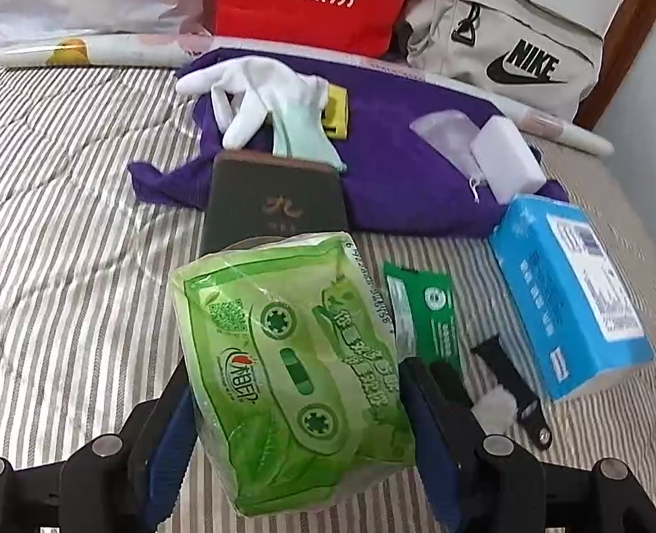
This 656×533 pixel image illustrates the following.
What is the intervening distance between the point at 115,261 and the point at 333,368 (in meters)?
0.20

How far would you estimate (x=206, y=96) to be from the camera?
31.8 cm

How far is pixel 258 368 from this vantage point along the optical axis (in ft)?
0.33

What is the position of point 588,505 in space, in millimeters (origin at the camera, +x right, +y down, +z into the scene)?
(52, 46, 59)

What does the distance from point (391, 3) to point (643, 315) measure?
475 mm

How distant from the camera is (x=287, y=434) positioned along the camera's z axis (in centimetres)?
9.4

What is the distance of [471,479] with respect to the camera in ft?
0.22

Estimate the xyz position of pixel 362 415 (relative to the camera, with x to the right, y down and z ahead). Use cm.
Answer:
(0.9, 3.8, 10.0)

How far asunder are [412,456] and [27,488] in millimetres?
94

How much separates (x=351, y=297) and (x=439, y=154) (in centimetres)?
33.3

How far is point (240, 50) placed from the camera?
375 millimetres

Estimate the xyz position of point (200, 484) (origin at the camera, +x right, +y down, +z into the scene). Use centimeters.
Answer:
(-6.2, 11.0, 18.0)

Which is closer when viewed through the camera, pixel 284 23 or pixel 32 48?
pixel 32 48

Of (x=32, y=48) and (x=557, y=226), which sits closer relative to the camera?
(x=557, y=226)

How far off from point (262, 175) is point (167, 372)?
0.405 feet

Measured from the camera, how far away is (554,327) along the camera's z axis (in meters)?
0.27

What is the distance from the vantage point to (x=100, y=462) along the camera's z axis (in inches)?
2.57

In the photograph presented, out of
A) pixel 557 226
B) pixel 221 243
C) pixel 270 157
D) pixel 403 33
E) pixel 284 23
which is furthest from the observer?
pixel 403 33

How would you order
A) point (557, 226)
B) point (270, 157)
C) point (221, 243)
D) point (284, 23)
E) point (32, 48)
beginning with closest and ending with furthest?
point (221, 243) → point (270, 157) → point (557, 226) → point (32, 48) → point (284, 23)

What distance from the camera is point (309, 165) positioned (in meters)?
0.25

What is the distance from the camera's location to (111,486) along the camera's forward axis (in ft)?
0.21

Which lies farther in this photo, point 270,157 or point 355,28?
point 355,28

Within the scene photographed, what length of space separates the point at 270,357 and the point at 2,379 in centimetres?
18.8
